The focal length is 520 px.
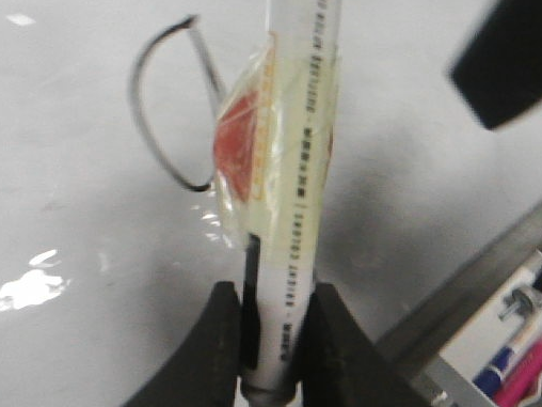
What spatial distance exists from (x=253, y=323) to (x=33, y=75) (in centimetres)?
10.8

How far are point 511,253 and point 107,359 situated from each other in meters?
0.23

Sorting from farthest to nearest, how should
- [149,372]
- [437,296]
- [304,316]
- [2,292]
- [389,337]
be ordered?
[437,296] > [389,337] > [149,372] > [2,292] > [304,316]

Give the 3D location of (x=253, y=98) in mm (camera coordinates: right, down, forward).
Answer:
(-4, -23, 114)

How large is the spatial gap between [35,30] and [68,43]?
0.033 ft

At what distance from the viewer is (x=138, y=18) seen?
186mm

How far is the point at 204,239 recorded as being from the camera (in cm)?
19.2

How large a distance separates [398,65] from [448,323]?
0.429 feet

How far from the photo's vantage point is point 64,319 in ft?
0.53

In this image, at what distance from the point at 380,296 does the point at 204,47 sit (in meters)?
0.13

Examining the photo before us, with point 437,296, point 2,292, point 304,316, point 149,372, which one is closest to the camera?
point 304,316

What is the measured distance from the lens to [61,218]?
0.536 feet

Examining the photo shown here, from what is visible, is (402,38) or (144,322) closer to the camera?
(144,322)

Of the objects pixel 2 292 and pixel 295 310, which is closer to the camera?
pixel 295 310

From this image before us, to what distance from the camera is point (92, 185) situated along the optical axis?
6.70 inches

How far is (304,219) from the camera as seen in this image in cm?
11.3

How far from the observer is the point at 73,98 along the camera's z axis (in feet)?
0.56

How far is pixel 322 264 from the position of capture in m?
0.22

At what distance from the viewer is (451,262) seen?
0.896ft

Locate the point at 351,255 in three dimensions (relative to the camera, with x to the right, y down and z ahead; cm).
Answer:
(3.5, 2.3, 23.3)

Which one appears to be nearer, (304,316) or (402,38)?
(304,316)

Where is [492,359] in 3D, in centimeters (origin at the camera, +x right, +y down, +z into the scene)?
(18.5, 12.9, 44.9)
